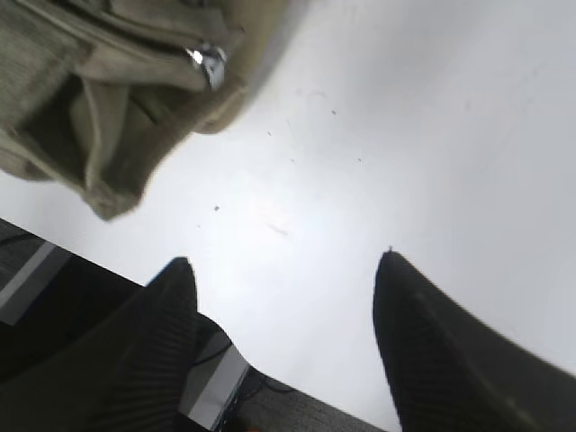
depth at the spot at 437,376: 8 cm
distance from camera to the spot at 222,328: 34 cm
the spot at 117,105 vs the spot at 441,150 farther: the spot at 441,150
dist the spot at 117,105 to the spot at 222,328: 25 cm
